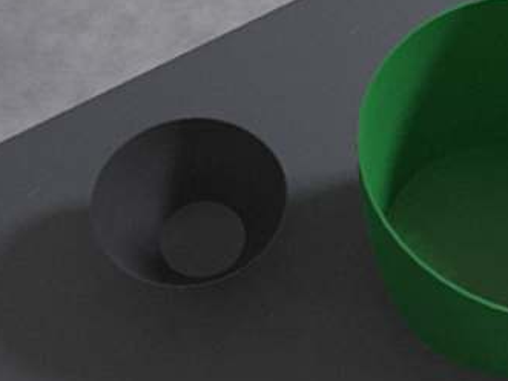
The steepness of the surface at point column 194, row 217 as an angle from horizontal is 0°.
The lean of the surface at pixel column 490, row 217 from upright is 90°.
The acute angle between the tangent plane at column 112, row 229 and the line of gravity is 28°.
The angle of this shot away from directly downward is 32°.
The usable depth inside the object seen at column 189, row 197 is 2.3 in.
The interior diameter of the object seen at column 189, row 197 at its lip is 5.1 in.
